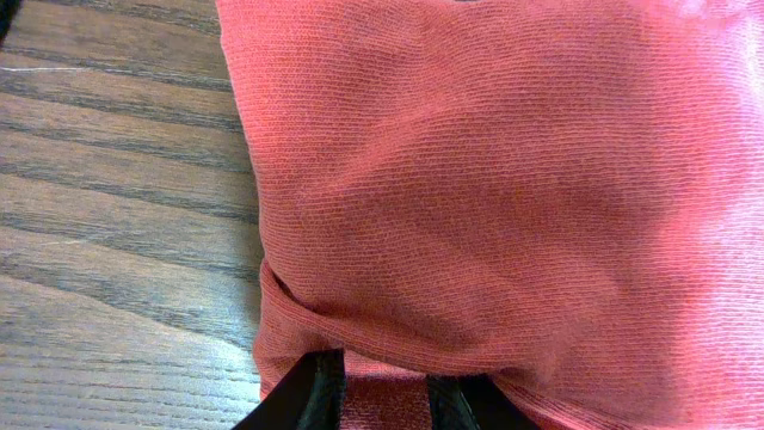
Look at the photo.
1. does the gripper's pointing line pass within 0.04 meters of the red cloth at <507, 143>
no
